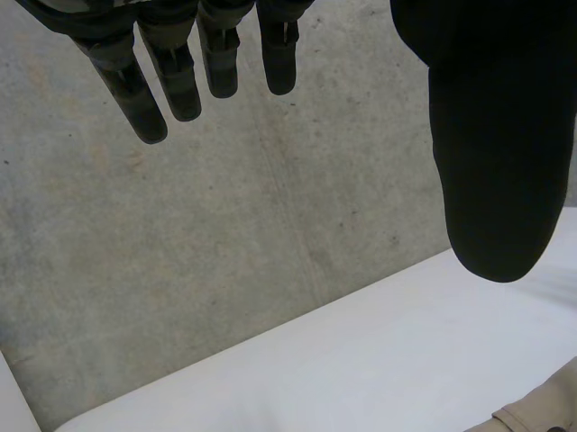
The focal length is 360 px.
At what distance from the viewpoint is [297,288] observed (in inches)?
29.62

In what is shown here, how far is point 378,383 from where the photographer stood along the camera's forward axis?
47.8cm

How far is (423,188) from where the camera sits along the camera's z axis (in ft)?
2.686

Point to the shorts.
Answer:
(544,410)

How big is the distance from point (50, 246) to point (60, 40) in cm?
35.6

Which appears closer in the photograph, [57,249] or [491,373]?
[491,373]

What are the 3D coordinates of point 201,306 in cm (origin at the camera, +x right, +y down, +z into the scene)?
(-17.4, 17.3, 69.9)

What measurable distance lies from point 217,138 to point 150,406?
19.60 inches

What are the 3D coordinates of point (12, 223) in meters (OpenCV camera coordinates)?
(-0.475, 0.008, 0.601)

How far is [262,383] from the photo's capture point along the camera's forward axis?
0.575 m

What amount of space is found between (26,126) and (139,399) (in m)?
0.517

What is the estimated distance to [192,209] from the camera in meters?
0.683

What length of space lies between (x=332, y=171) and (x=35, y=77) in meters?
0.562

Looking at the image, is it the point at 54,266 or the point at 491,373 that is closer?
the point at 491,373

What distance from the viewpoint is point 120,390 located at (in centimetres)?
66.7

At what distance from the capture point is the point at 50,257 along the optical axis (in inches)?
24.47

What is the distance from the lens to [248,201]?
711 millimetres

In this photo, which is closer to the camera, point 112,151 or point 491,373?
point 491,373
